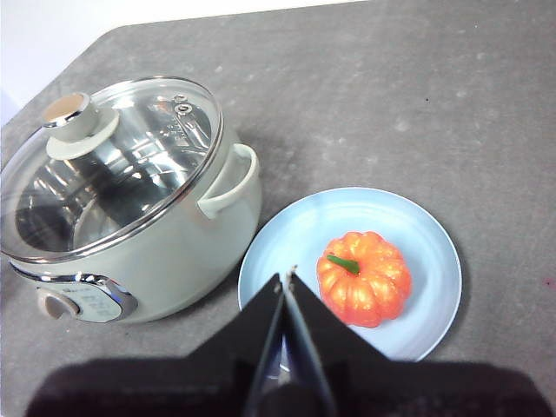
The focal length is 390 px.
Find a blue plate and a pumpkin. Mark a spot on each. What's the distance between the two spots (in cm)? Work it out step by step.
Blue plate: at (424, 232), depth ≈ 37.2 cm
Pumpkin: at (365, 277), depth ≈ 31.2 cm
Difference across the image ≈ 7.5 cm
Depth difference = 37.2 - 31.2 = 6.0 cm
Total distance = √(difference across the image² + depth difference²) = √(7.5² + 6.0²) = 9.6 cm
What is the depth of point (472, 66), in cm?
52.2
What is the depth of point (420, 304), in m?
0.341
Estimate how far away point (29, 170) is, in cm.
40.6
